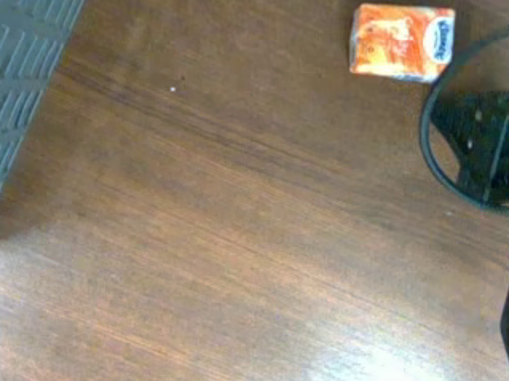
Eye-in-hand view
[INFO] the orange pack physical width: 76 millimetres
[INFO] the orange pack camera depth: 396 millimetres
